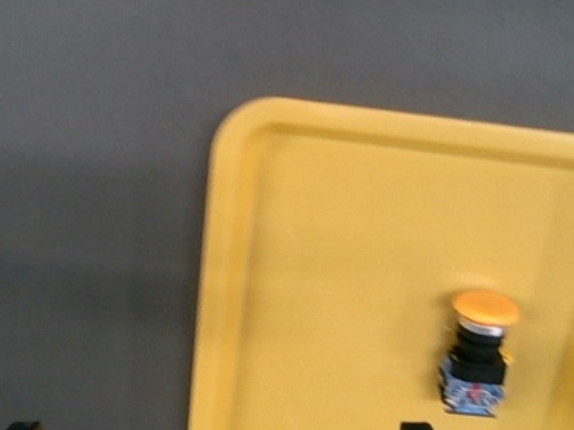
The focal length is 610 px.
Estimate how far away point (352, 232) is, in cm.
39.1
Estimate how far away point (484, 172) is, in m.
0.37
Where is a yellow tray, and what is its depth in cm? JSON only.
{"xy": [355, 216], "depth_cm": 38.8}
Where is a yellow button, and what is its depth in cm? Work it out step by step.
Location: (484, 307)
Edges: (453, 305), (519, 311)
Span in pixels = √((519 − 453)² + (311 − 305)²) = 66 px
Physical span ≈ 3.9 cm
Distance = focal length × physical span / span in pixels = 610 × 3.9 / 66 = 36.0 cm
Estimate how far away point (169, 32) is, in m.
0.37
